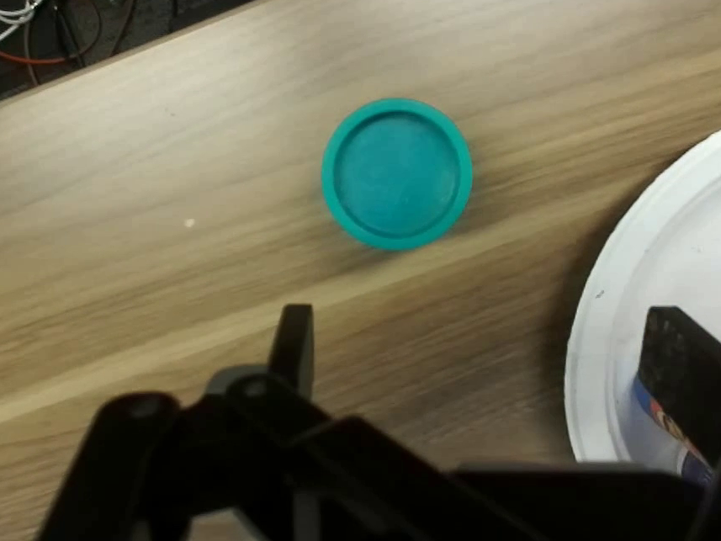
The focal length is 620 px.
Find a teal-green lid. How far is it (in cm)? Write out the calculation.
Location: (396, 177)
Endpoints: (321, 174), (472, 174)
Size in the image = 472 - 321 = 151 px
True size: about 5.0 cm
Distance = focal length * true size / size in the image = 620 * 5.0 / 151 = 20.5 cm
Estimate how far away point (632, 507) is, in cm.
8.8
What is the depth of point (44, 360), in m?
0.278
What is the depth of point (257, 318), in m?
0.272
